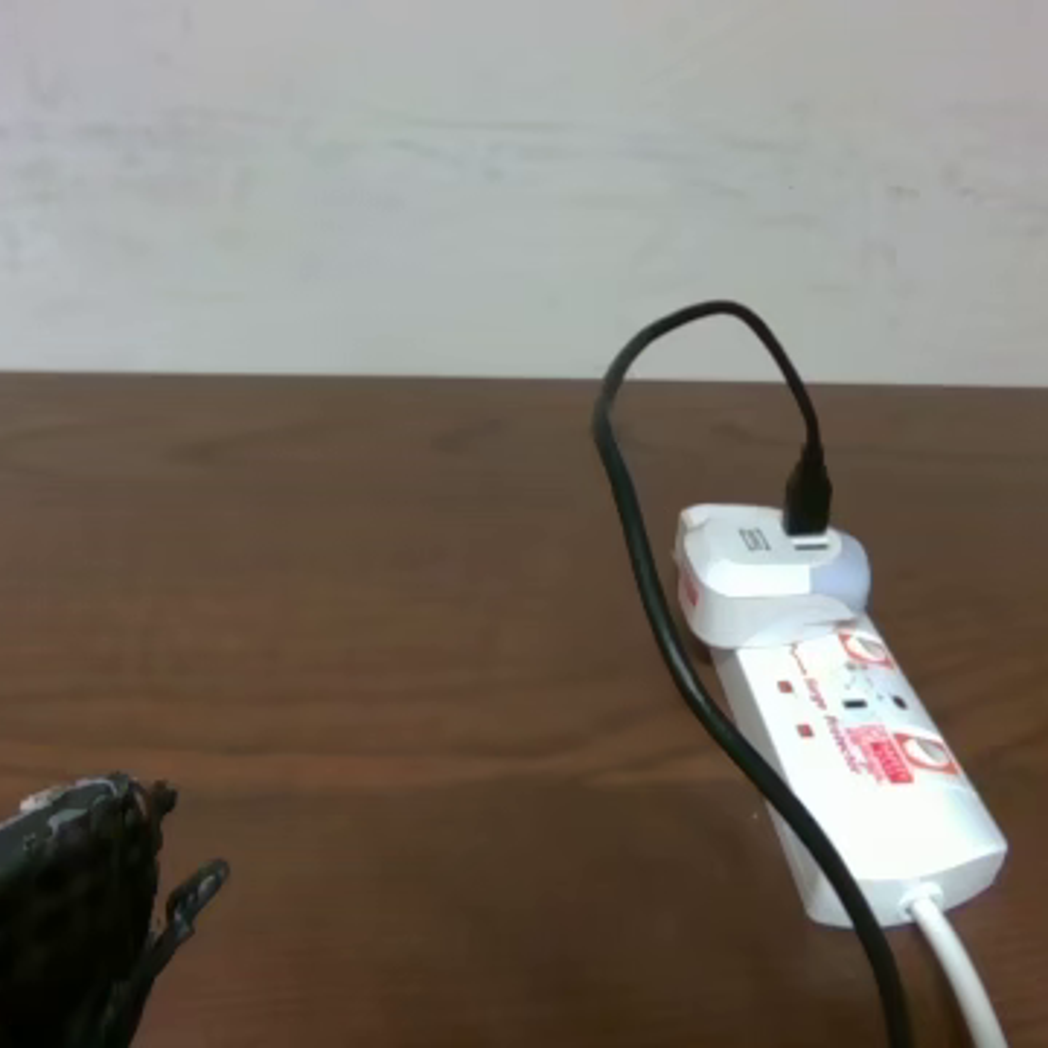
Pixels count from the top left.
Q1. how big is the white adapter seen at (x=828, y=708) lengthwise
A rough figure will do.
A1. ~155 mm

